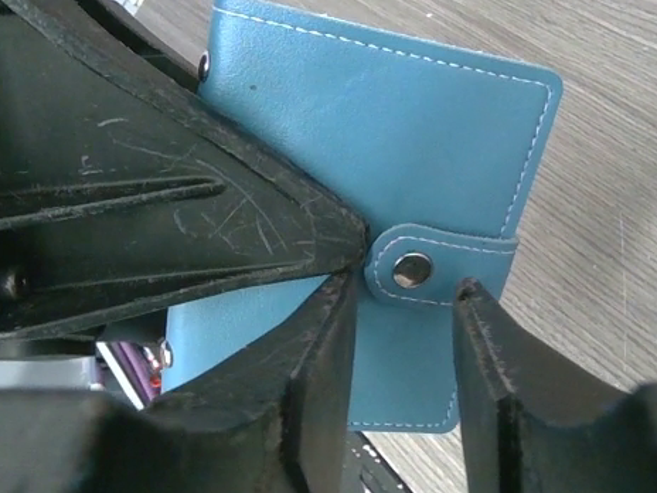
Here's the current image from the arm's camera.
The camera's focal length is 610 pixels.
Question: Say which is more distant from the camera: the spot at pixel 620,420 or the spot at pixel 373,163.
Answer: The spot at pixel 373,163 is deeper.

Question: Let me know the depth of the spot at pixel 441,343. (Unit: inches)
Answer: Its depth is about 6.0 inches.

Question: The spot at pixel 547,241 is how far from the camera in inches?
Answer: It's about 11.9 inches away.

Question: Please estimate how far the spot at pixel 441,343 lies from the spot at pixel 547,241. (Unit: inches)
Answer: approx 6.8 inches

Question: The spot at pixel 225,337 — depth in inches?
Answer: That's 5.9 inches.

